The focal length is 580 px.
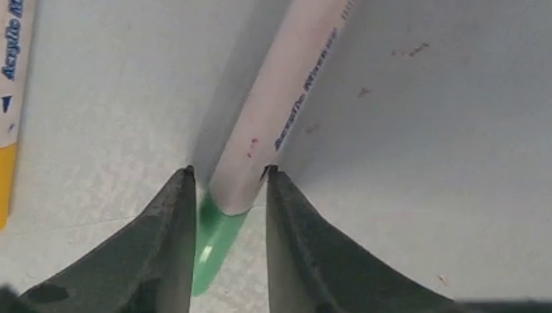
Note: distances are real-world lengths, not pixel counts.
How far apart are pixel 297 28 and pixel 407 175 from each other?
47mm

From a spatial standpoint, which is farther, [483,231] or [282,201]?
[483,231]

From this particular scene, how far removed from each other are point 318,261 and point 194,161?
70 millimetres

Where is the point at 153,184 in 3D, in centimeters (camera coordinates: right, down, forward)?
(-3.4, 0.8, 15.6)

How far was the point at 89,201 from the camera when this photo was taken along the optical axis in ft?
0.527

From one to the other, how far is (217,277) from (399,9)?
90 millimetres

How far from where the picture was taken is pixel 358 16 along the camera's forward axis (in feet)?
0.431

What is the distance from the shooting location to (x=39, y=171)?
0.516 ft

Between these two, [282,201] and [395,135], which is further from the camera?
[395,135]

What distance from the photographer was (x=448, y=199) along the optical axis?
0.150 m

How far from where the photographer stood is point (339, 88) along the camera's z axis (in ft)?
0.457

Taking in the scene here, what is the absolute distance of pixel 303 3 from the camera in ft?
0.418

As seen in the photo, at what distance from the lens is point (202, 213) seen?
0.155 metres

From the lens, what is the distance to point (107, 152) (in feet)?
0.501

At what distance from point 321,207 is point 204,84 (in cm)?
4.5

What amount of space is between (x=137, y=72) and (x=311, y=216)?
6.1 cm

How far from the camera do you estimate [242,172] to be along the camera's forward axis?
0.482 ft

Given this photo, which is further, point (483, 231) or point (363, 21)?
point (483, 231)

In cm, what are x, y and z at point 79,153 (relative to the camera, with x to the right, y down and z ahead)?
(-5.4, -0.1, 15.4)

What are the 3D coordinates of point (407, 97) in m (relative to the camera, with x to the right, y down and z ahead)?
(0.031, -0.014, 0.139)
